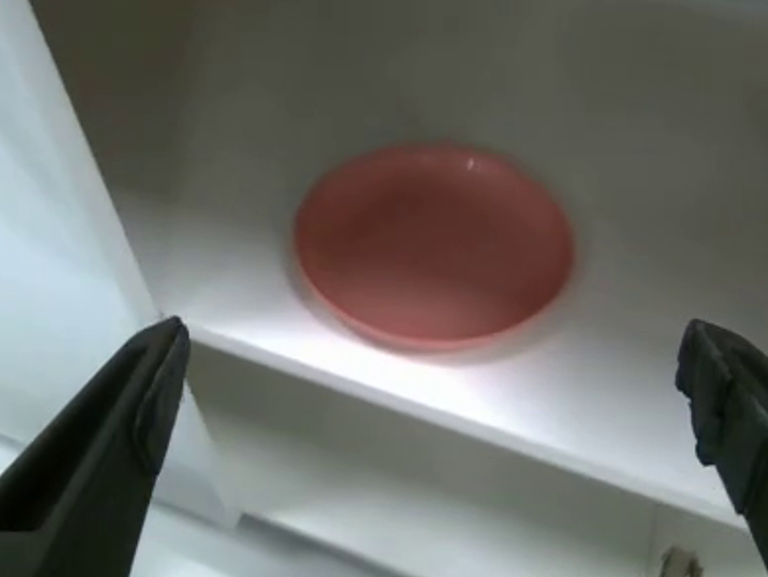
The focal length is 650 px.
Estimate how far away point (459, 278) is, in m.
0.36
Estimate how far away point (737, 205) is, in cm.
40.6
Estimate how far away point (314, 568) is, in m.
0.67
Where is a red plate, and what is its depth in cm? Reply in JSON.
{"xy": [432, 233], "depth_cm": 37.7}
